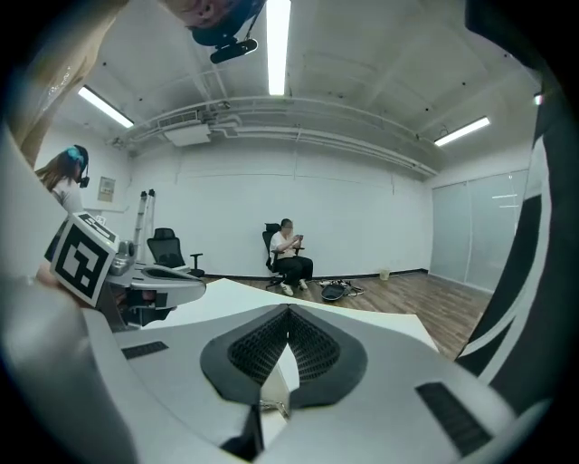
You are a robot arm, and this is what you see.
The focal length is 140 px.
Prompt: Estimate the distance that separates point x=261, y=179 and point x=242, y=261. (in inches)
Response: 63.7

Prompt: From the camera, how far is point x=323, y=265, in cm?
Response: 270.6

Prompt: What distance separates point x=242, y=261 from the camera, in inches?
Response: 100.1

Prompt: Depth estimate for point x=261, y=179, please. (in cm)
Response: 249.1

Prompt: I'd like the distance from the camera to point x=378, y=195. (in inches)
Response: 108.0

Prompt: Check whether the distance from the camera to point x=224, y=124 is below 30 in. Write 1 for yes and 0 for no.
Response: 0

